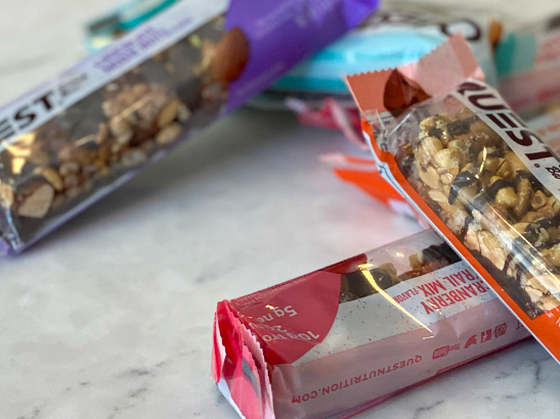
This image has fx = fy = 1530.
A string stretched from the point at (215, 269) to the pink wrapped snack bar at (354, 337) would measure 8.2 cm.
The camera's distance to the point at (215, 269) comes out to 45.2 cm.
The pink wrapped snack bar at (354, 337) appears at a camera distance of 38.7 cm.
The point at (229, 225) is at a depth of 47.3 cm.
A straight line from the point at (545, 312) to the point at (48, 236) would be 17.0 cm long.
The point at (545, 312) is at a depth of 38.7 cm.
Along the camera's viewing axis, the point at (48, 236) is 46.6 cm out.
